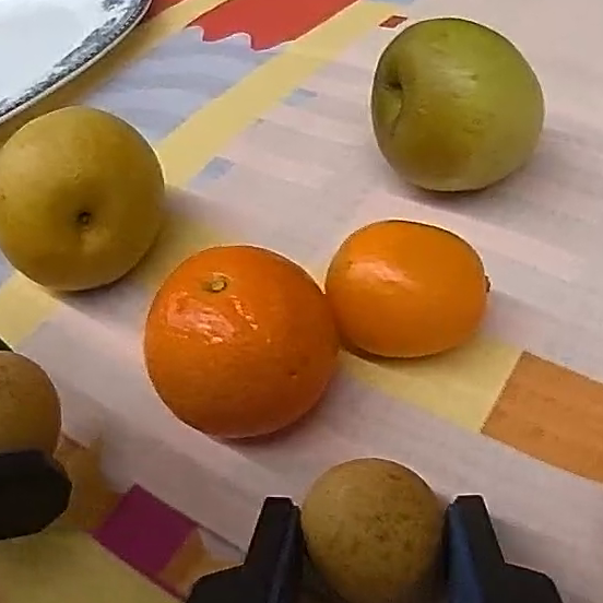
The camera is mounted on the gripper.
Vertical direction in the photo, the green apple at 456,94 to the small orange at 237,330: down.
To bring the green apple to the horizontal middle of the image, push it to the left.
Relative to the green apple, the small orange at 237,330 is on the left in the image.
